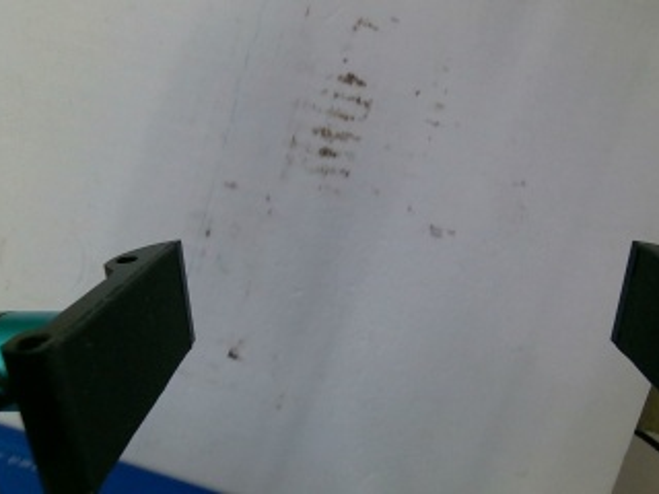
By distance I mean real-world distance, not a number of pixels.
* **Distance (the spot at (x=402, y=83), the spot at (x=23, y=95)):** 0.22 m.
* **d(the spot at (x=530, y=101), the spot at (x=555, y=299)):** 0.12 m.
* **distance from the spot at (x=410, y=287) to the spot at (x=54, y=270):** 0.22 m.
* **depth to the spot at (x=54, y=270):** 0.28 m.
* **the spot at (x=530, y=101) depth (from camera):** 0.26 m.
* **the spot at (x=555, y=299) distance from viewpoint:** 0.27 m.
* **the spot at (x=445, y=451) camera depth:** 0.28 m.
